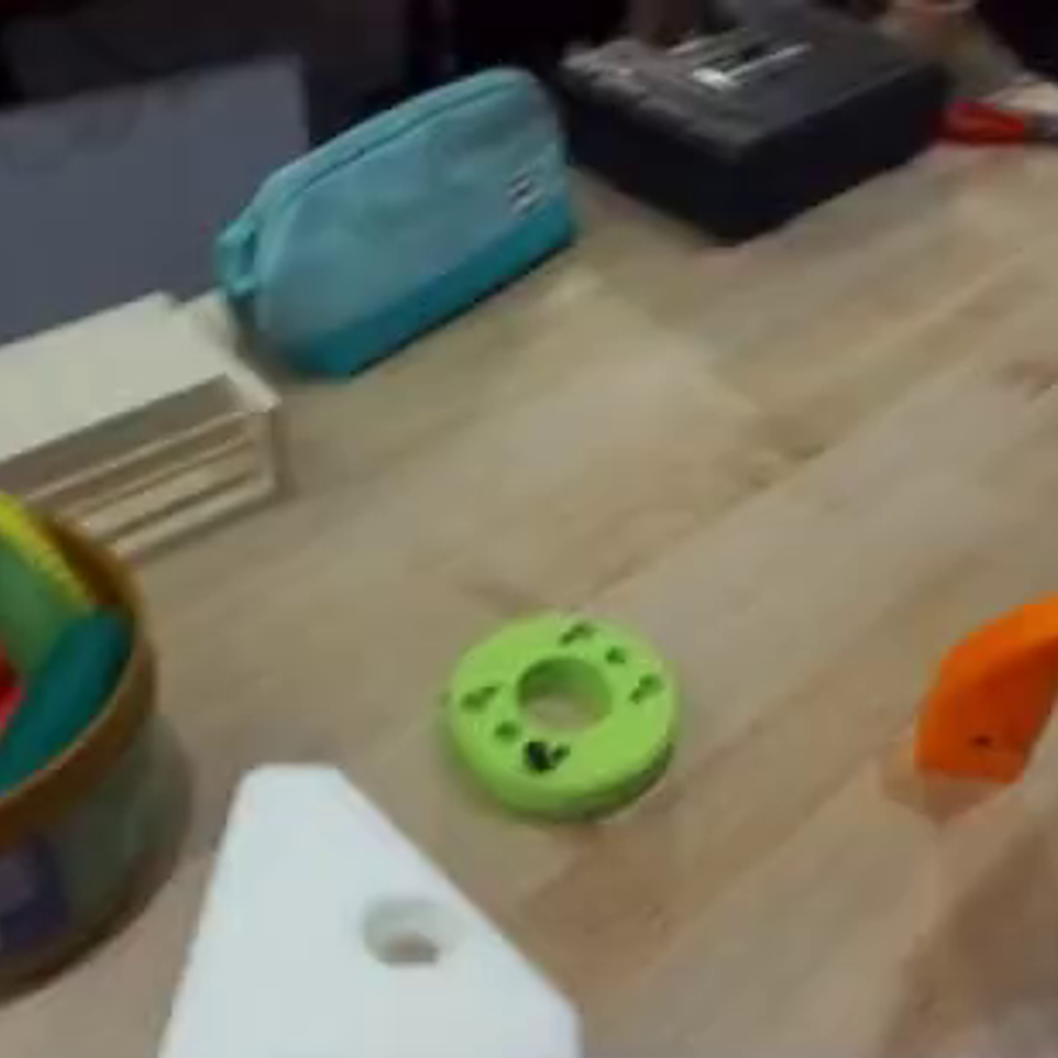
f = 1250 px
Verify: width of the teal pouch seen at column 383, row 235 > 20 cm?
no
